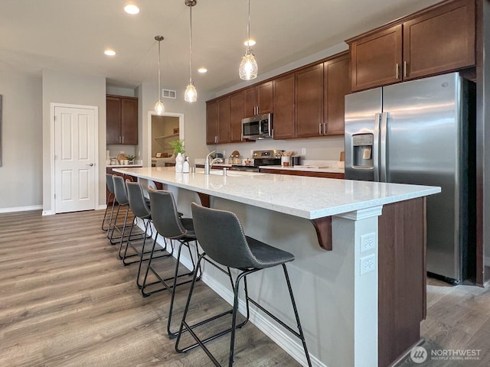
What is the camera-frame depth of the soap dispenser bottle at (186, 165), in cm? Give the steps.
Edges: (186, 156), (185, 173)
Actual size across the view ≈ 18.5 cm
Size in the image = √((186 - 185)² + (173 - 156)²) = 17 px
Focal length ≈ 290 px
Depth = focal length × actual size / size in the image = 290 × 18.5 / 17 = 315.6 cm
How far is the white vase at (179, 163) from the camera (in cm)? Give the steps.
Edges: (179, 152), (179, 172)
Actual size across the view ≈ 23.0 cm
Size in the image = 172 - 152 = 20 px
Depth = focal length × actual size / size in the image = 290 × 23.0 / 20 = 333.5 cm
